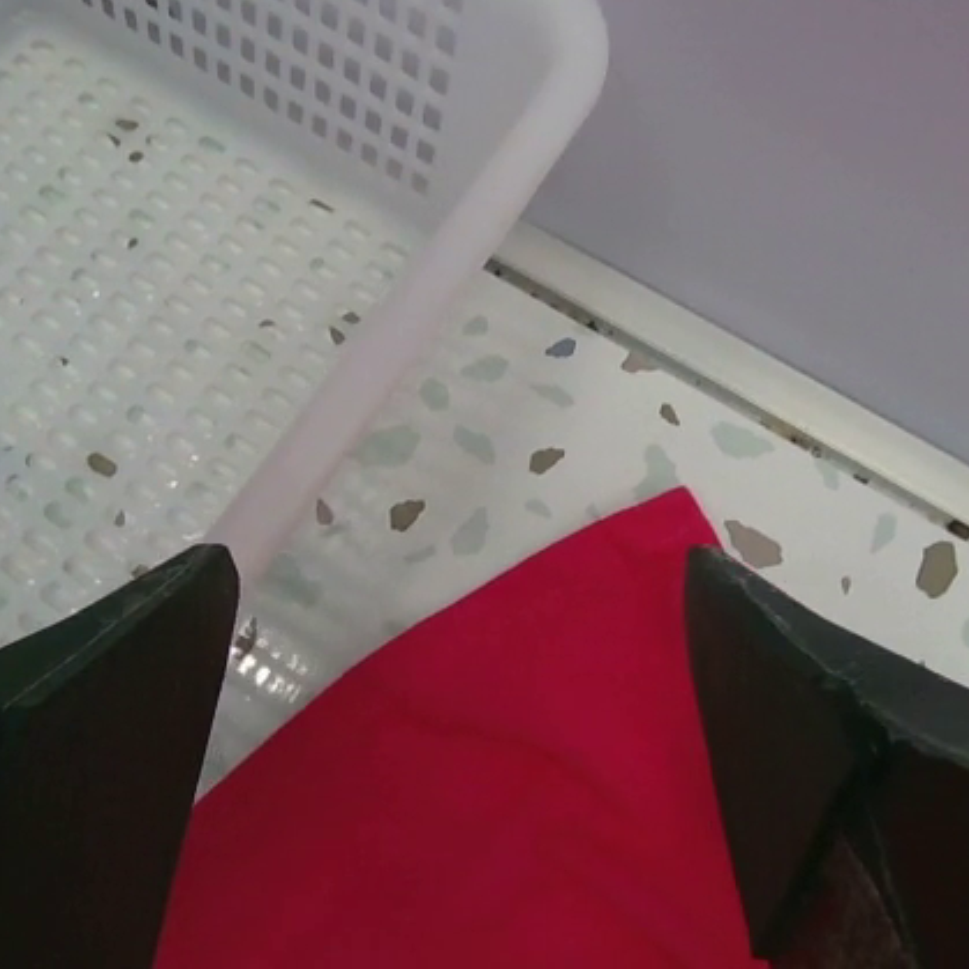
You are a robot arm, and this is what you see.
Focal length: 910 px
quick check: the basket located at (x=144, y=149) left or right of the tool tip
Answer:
left
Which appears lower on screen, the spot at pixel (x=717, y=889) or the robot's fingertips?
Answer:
the spot at pixel (x=717, y=889)
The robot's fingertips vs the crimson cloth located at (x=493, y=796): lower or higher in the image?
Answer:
higher
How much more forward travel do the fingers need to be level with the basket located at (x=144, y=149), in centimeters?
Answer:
~20.8 centimeters
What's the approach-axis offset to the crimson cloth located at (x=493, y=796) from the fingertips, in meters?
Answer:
~0.010 meters
